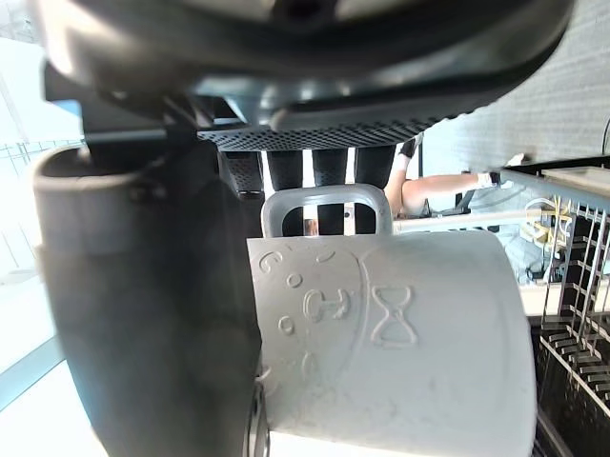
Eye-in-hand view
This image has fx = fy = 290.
Query: Quick one: how much further out is the surface at <574, 281> than the surface at <321, 139> (centimeters)? Don't use digits.
Result: forty-three centimetres
Query: Quick one: how much further out is the surface at <572, 292> than the surface at <56, 326> (centimeters)? Don't use digits.
Result: forty-eight centimetres
Query: What distance is the surface at <482, 327> from the camera at (centimeters)? Don't use digits.
Result: seven centimetres
Query: The surface at <478, 374> closer than 20 centimetres to the lens? Answer yes or no.
Result: yes
Query: In three-dimensional space, how far apart are the surface at <478, 374> and the surface at <574, 281> (centimeters)? Don't use digits.
Result: sixty-four centimetres
Query: i need the depth for the surface at <426, 281>
Use centimeters. Don't use digits.
Result: eight centimetres
